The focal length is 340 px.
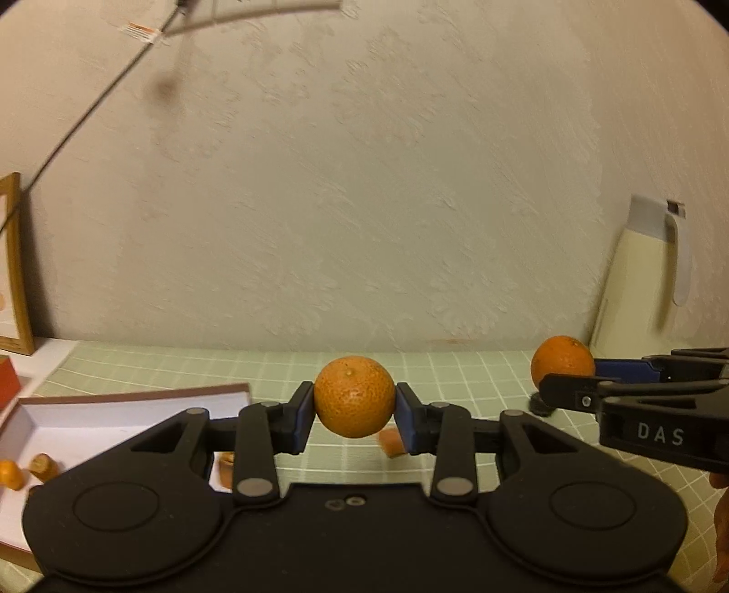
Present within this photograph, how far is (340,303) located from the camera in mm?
481

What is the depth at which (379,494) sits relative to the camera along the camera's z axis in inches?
2.38

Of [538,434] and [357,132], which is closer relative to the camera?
[538,434]

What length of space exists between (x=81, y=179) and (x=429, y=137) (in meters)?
0.55

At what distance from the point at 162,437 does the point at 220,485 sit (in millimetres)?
226

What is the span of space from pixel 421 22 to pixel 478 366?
0.48m

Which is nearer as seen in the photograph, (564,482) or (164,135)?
(564,482)

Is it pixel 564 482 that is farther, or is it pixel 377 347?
pixel 377 347

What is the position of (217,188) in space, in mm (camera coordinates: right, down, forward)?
(-193, -165, 413)

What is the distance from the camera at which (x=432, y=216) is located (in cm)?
43.5

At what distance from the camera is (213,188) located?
412 mm

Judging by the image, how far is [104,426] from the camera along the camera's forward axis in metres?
0.30

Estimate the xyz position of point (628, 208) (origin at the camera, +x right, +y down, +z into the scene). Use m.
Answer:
(0.450, -0.170, 0.417)

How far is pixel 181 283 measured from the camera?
0.46m

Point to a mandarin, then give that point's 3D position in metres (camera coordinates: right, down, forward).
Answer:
[354,396], at (-0.002, 0.035, 0.137)

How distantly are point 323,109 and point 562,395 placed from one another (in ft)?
1.32

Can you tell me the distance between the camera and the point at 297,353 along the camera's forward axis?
0.47 m

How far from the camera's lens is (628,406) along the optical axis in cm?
9.5
